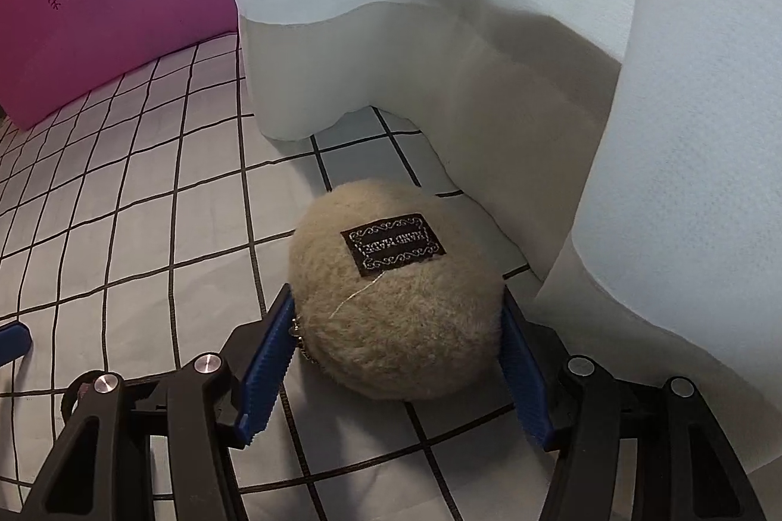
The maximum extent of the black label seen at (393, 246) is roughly 1.0 in.
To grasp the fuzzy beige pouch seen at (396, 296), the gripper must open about 2.6 in.
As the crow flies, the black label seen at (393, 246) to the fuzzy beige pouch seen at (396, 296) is 0.6 in.
